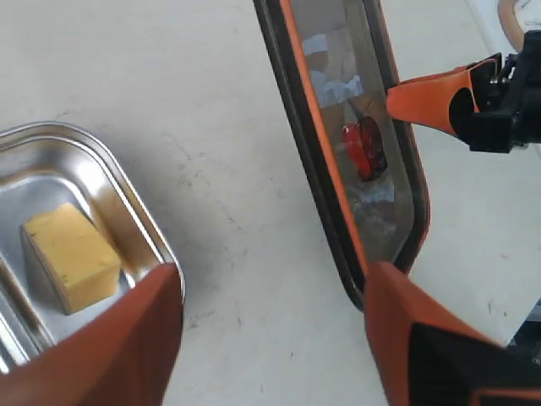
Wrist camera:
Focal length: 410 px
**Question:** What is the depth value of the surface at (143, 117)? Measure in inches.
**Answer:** 13.7

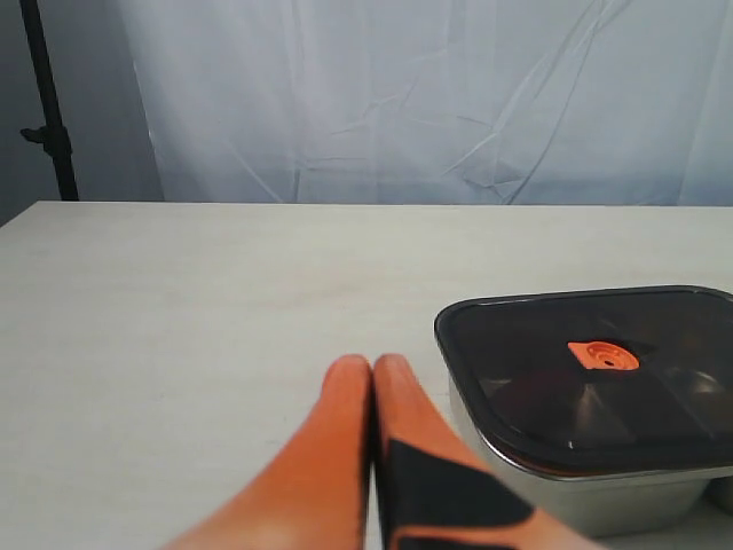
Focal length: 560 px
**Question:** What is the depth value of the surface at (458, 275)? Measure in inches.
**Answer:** 21.5

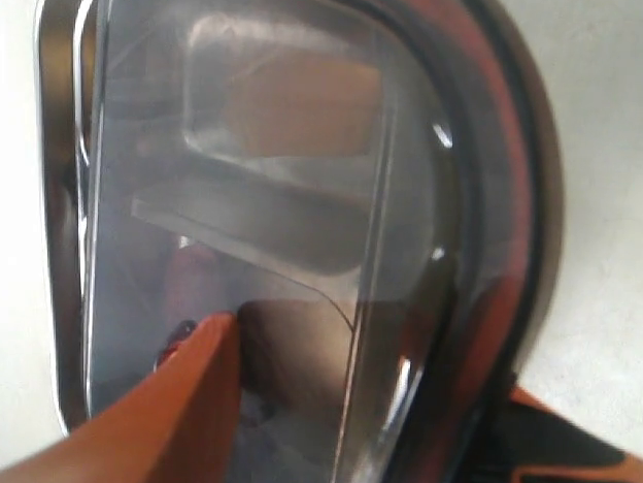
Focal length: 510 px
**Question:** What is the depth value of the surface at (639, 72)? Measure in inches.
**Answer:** 5.3

